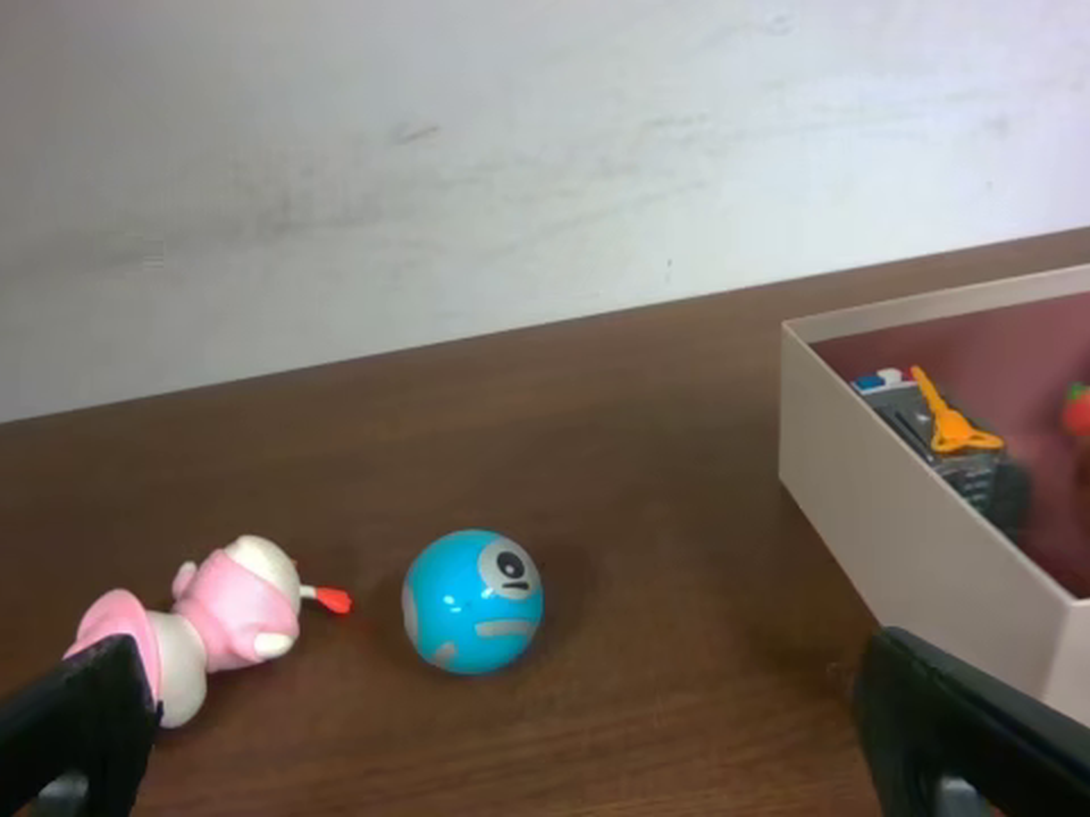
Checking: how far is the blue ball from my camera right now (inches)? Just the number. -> 11.4
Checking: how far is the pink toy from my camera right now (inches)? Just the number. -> 12.6
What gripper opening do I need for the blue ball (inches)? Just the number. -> 2.2
